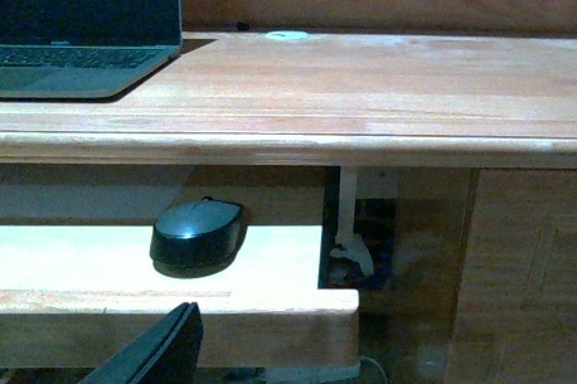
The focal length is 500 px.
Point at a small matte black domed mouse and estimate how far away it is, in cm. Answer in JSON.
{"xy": [195, 234], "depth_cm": 34.6}
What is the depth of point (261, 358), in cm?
28.1
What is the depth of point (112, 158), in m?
0.337
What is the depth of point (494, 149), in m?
0.361
